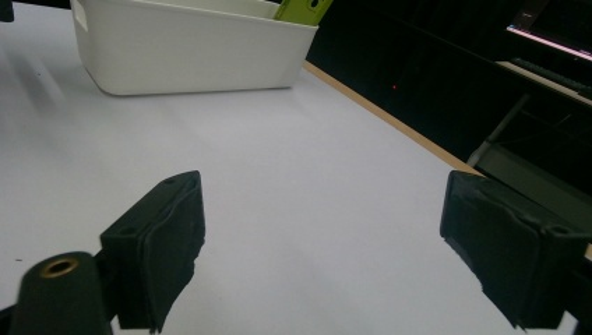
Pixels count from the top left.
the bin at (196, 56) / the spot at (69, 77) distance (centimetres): 12.7
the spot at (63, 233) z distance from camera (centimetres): 17.8
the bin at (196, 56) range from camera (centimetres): 32.2
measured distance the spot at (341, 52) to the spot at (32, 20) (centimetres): 145.0
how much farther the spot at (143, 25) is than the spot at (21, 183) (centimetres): 7.4
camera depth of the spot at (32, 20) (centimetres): 37.3
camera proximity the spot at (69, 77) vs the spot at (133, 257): spot at (133, 257)
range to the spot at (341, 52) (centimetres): 163.2
